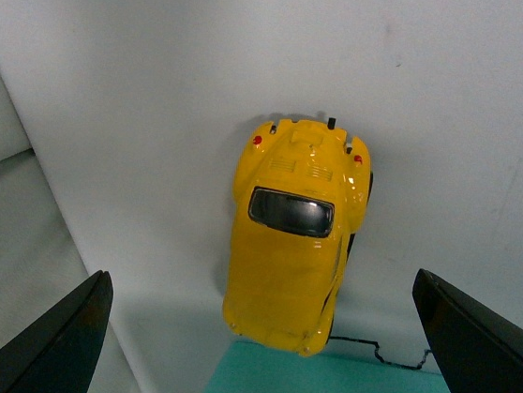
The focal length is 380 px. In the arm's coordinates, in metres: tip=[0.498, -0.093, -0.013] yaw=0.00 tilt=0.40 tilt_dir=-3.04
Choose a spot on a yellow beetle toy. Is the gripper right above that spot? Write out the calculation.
Yellow beetle toy: pixel (298, 236)
Where the gripper would land: (276, 230)
Offset right in the picture ~ 0.007 m
Offset up in the picture ~ -0.001 m
Picture right, in the arm's axes = (cos(yaw), sin(yaw)) = (cos(0.00), sin(0.00)) = (1.000, 0.000)
Picture up, in the arm's axes = (-sin(yaw), cos(yaw)) = (0.000, 1.000)
Move = offset right * picture right + offset up * picture up = 0.007 * (1.000, 0.000) + (-0.001) * (0.000, 1.000) = (0.007, -0.001) m
New position = tip + move = (0.498, -0.093) + (0.007, -0.001) = (0.505, -0.094) m
Length of the move = sqrt(0.007**2 + (-0.001)**2) = 0.007 m
Lined up (within 0.02 m)? 0.007 < 0.02, so yes
